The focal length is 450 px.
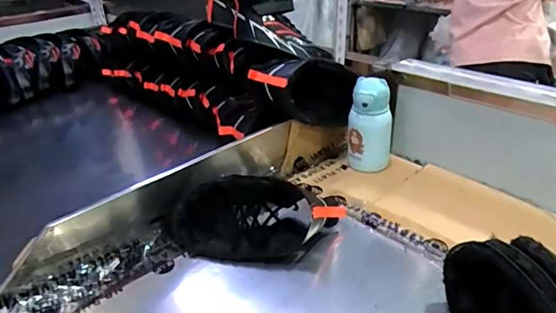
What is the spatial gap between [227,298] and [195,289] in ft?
0.159

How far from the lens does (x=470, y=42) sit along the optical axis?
1.554m

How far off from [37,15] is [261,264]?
1.390m

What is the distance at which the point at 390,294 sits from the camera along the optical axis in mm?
576

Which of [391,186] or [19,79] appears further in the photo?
[19,79]

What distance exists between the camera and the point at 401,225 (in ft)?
2.233

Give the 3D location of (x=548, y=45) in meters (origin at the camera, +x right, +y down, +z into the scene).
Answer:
(0.894, -0.368, 1.470)

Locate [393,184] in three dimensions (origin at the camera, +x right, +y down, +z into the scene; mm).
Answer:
(203, 49, 782)

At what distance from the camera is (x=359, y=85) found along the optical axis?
77.7 centimetres

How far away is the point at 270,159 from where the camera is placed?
824 millimetres

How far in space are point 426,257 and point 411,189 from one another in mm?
161

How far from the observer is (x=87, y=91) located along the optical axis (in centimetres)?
126.8

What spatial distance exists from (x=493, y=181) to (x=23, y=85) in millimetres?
1175

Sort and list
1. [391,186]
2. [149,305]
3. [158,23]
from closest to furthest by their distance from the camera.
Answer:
[149,305] < [391,186] < [158,23]

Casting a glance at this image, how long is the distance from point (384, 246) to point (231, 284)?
0.753 feet

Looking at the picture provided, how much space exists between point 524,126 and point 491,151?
70mm

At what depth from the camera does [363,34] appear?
2.557 metres

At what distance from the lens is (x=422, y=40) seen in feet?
8.072

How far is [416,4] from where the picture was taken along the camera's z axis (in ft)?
7.403

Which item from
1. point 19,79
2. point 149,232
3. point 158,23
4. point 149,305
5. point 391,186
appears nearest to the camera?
point 149,305

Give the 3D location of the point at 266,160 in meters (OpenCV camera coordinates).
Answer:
(-0.022, 0.008, 0.824)

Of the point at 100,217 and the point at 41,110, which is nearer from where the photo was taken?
the point at 100,217

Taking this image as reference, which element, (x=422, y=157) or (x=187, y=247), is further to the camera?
(x=422, y=157)
